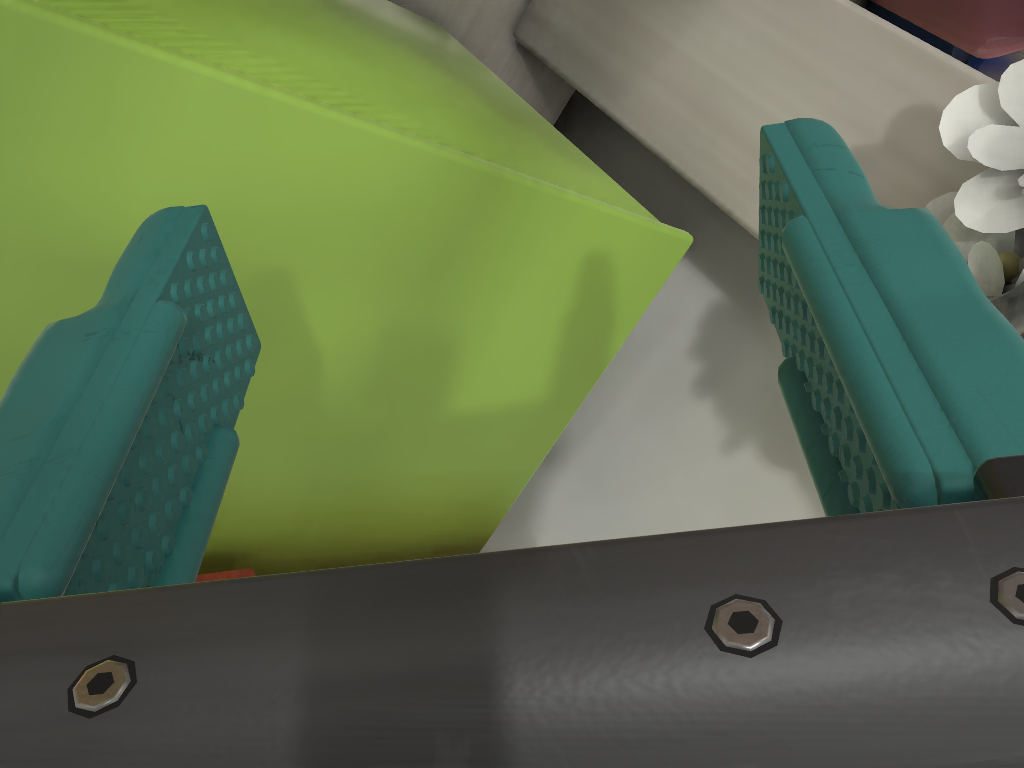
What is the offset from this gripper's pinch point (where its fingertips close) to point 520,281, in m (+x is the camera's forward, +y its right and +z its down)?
(0.151, 0.006, -0.010)

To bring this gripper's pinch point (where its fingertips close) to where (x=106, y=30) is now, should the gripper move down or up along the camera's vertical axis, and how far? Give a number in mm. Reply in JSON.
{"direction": "up", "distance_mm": 49}

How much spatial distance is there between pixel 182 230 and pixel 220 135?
0.088 metres

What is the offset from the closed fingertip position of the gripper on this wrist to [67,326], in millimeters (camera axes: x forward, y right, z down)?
(-30, -54, 15)

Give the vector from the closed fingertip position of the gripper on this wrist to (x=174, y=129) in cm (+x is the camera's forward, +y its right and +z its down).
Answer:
(6.1, -7.2, -3.4)

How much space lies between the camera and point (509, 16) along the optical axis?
0.460 metres

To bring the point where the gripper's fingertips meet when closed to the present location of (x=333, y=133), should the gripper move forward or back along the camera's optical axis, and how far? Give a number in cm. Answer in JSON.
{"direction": "forward", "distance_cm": 8.2}

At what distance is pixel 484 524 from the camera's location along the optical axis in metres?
0.385

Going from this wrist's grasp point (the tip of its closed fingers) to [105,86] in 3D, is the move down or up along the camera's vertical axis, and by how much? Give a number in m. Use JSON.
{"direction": "up", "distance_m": 0.040}

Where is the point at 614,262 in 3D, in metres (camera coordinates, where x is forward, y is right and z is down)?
(0.320, 0.034, -0.041)

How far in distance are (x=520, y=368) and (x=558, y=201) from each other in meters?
0.067

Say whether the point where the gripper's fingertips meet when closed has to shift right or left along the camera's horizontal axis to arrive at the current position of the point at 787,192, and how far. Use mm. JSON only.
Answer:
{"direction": "right", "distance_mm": 40}

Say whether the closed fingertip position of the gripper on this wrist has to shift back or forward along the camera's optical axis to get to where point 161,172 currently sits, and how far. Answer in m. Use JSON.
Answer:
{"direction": "forward", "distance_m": 0.066}

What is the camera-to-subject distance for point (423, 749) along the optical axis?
5.8 centimetres

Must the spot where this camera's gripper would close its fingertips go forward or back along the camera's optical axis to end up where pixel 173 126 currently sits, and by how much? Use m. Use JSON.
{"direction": "forward", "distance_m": 0.060}

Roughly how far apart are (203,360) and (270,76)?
12.0 centimetres

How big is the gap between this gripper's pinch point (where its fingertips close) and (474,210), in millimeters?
125

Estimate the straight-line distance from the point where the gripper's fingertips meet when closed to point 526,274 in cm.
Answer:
15.1

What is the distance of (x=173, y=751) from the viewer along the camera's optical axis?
0.198ft

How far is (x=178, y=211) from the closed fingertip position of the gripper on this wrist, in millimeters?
48
